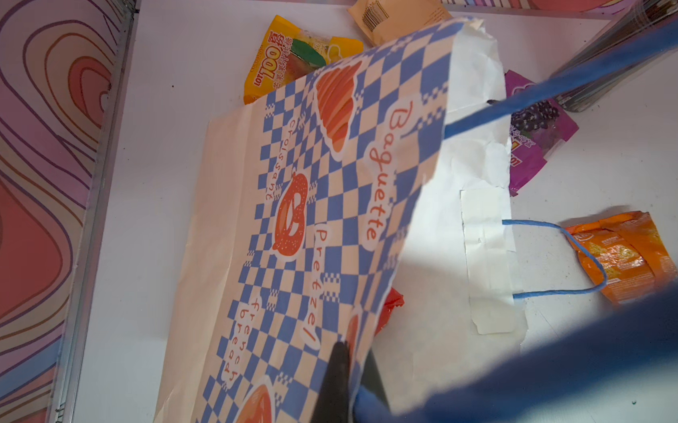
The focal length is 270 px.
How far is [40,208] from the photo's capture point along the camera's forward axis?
359 millimetres

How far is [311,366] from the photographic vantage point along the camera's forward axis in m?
0.117

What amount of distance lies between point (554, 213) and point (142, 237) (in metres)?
0.617

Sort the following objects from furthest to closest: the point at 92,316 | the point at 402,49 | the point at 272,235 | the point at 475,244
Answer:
the point at 92,316 > the point at 475,244 > the point at 272,235 > the point at 402,49

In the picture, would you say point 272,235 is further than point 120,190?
No

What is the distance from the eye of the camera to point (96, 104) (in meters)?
0.444

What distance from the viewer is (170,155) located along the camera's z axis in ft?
1.323

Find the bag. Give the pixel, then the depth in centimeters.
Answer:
[311,180], 14.6 centimeters

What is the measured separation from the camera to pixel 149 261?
36.9cm

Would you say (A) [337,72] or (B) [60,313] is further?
(B) [60,313]

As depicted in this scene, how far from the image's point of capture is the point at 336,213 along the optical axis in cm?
12.3

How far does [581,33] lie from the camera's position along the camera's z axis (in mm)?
510

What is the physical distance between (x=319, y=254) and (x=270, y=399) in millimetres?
69

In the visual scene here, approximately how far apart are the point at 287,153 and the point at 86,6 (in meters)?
0.512

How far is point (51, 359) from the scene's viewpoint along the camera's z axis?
14.64 inches

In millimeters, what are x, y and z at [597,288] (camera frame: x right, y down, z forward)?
(382, 106, 390)

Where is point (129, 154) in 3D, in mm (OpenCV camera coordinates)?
(-307, -79, 400)

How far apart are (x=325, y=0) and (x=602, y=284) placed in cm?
63.2
